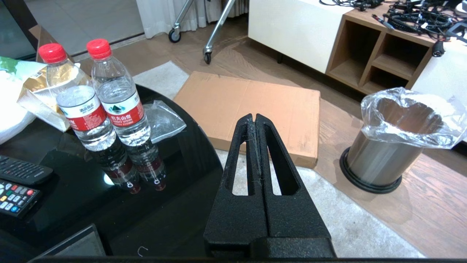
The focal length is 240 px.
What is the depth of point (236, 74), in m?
1.512
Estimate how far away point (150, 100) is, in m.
0.585
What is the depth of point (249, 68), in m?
1.558
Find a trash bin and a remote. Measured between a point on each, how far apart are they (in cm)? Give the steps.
Trash bin: at (414, 121), depth ≈ 81.9 cm
Remote: at (28, 174), depth ≈ 42.7 cm
Offset across the image ≈ 100.5 cm
Depth offset = 81.9 − 42.7 = 39.2 cm
Straight-line distance = √(offset across the image² + depth offset²) = √(100.5² + 39.2²) = 107.9 cm
